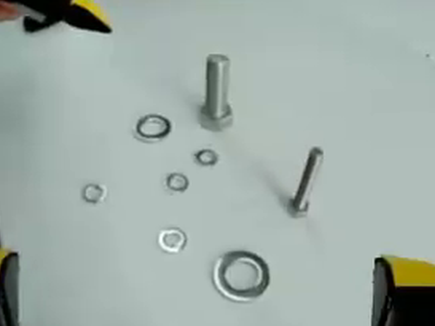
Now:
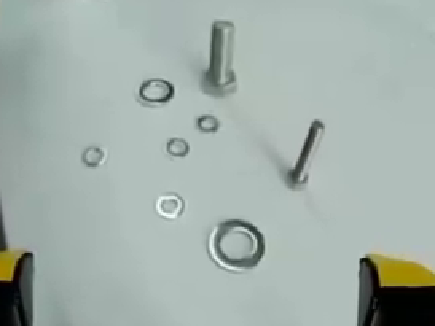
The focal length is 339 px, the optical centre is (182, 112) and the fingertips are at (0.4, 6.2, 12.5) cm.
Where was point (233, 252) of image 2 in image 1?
[238, 282]
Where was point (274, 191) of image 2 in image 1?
[276, 220]
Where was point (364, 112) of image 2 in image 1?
[360, 137]
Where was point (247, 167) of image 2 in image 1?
[247, 198]
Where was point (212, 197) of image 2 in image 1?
[214, 230]
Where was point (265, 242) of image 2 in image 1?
[269, 271]
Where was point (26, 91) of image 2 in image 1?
[23, 128]
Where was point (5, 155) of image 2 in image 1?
[3, 191]
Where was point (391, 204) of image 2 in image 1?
[393, 226]
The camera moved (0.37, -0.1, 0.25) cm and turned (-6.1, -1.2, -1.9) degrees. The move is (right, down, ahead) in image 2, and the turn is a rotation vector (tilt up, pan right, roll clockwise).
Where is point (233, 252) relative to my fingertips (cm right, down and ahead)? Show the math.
In image 1: (238, 282)
Lens distortion: too large to triangulate
Estimated depth ≈ 20.1 cm
Right of the camera ≈ 3.3 cm
Down from the camera ≈ 8.9 cm
Offset = (right, down, depth) − fingertips = (3.3, 8.9, 20.1) − (0.4, 6.2, 12.5) = (2.9, 2.7, 7.6) cm
Between the fingers? no
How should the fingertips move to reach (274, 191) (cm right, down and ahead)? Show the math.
In image 1: (276, 220)
Lens distortion: too large to triangulate
Estimated depth ≈ 23.3 cm
Right of the camera ≈ 6.6 cm
Down from the camera ≈ 5.7 cm
Offset = (right, down, depth) − fingertips = (6.6, 5.7, 23.3) − (0.4, 6.2, 12.5) = (6.2, -0.5, 10.8) cm
Between the fingers? no
